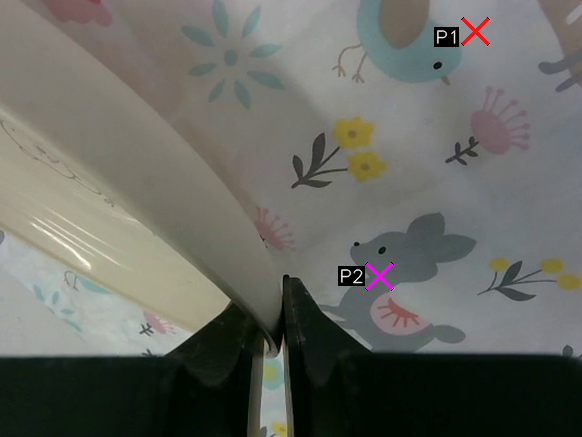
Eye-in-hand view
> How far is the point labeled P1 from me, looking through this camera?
5.5 inches
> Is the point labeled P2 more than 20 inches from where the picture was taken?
no
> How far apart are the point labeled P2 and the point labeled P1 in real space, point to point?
4.1 inches
